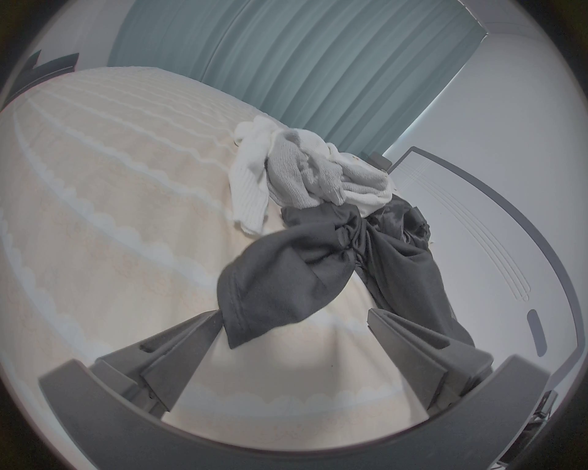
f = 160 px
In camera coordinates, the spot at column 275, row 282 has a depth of 4.7 in.
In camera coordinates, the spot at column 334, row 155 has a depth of 10.6 in.
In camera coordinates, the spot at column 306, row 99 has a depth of 40.4 in.
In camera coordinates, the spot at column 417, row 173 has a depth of 30.6 in.
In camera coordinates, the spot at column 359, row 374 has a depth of 4.5 in.
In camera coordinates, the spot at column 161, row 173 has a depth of 5.3 in.
